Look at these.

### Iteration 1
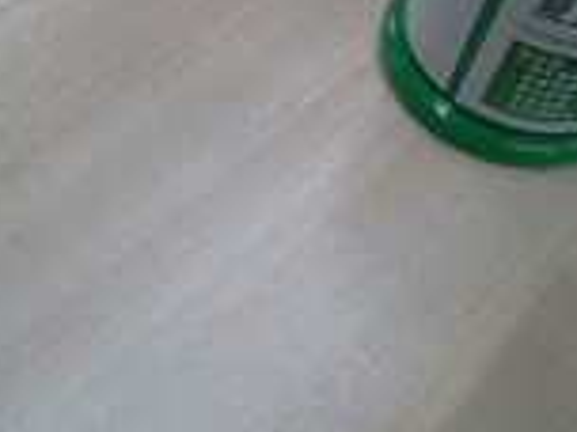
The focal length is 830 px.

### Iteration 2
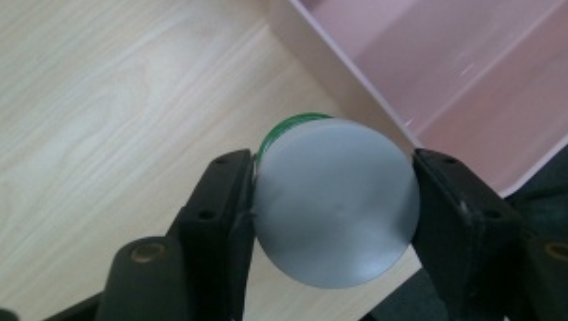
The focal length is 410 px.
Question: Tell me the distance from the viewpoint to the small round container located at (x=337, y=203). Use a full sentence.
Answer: The distance between the lens and the small round container located at (x=337, y=203) is 9.3 centimetres.

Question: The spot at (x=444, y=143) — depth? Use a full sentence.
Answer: The range from the camera to the spot at (x=444, y=143) is 27.1 centimetres.

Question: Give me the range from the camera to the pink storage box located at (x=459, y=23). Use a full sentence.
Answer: In camera coordinates, the pink storage box located at (x=459, y=23) has a depth of 29.5 centimetres.

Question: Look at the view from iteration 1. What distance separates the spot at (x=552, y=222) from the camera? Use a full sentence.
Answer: The estimated depth of the spot at (x=552, y=222) from the camera is 11.9 centimetres.

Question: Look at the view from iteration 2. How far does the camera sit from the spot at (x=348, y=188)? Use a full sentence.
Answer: In camera coordinates, the spot at (x=348, y=188) has a depth of 9.3 centimetres.

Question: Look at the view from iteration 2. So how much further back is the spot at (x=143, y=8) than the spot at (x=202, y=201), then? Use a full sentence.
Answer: The range offset of the spot at (x=143, y=8) beyond the spot at (x=202, y=201) is 19.6 centimetres.

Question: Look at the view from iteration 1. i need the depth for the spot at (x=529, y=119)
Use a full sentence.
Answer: The distance from the camera to the spot at (x=529, y=119) comes out to 11.7 centimetres.

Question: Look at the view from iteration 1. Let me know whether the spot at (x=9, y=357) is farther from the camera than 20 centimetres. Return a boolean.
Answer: false

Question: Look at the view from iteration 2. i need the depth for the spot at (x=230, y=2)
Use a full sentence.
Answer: The spot at (x=230, y=2) has a depth from the camera of 28.1 centimetres.

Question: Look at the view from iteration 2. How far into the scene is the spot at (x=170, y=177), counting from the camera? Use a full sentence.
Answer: From where the picture was taken, the spot at (x=170, y=177) is about 29.8 centimetres away.

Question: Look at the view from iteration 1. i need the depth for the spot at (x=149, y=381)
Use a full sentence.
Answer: Seen from the camera, the spot at (x=149, y=381) lies at a depth of 10.0 centimetres.

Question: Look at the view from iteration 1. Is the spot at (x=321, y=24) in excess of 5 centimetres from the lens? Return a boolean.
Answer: true

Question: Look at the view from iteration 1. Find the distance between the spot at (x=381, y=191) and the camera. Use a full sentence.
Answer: The camera sees the spot at (x=381, y=191) at a depth of 11.8 centimetres.

